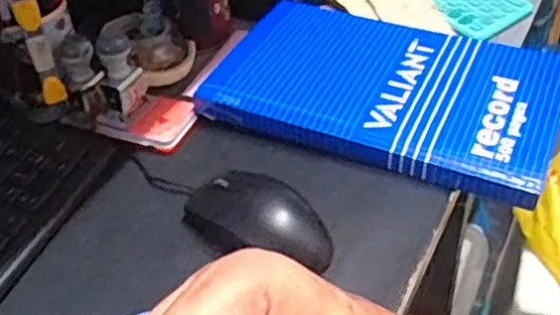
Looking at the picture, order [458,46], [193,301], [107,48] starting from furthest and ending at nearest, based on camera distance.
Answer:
1. [458,46]
2. [107,48]
3. [193,301]

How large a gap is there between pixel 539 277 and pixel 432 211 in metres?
0.352

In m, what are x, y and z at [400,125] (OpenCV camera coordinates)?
(0.096, -0.025, 0.550)

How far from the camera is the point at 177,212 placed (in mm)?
521

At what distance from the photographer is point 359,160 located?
1.796ft

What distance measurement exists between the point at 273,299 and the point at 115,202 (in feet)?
1.129

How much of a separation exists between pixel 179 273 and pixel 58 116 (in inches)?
8.35

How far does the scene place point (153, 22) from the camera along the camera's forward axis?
637 millimetres

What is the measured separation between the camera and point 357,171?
54.4 cm

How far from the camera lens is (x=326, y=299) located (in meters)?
0.225

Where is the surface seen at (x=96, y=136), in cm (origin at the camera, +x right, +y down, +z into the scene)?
(-15.4, -1.8, 58.1)

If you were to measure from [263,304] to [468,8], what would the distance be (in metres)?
0.571

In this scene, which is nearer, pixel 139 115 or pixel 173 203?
pixel 173 203

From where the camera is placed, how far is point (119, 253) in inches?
19.44

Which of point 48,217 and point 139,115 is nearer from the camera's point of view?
point 48,217

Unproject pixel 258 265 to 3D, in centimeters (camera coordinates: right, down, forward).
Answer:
(-0.7, 3.4, 22.1)

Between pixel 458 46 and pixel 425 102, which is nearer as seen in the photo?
pixel 425 102

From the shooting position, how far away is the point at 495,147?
0.524 metres

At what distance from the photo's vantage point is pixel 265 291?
0.699 feet

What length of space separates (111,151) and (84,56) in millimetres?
84

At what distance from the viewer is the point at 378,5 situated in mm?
700

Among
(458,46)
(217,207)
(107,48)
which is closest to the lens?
(217,207)

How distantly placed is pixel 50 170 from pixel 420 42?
0.342 metres
